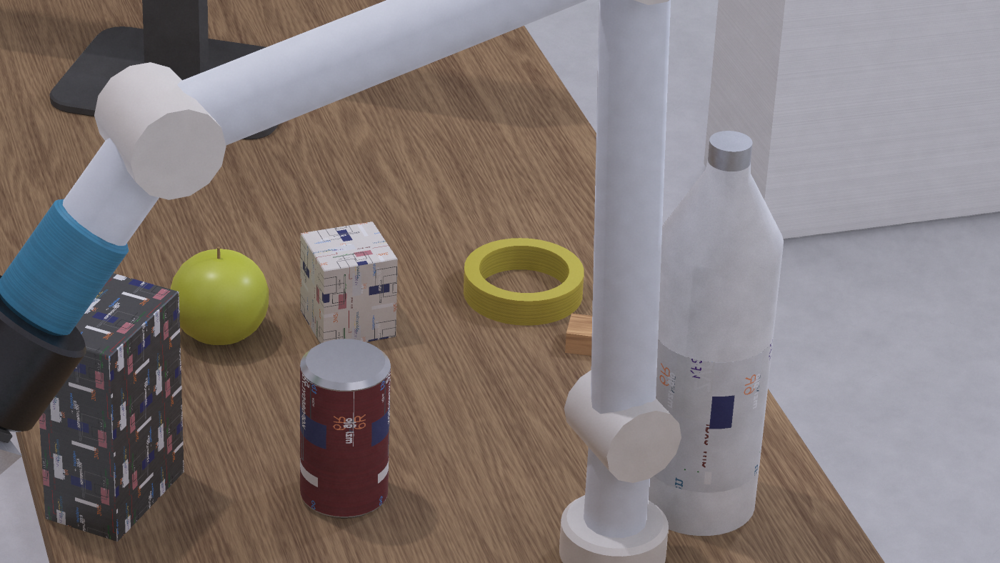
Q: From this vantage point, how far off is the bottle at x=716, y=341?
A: Around 1.94 metres.
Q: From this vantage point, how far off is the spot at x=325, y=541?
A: Around 2.01 metres.
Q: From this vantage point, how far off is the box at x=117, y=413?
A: Around 1.94 metres.
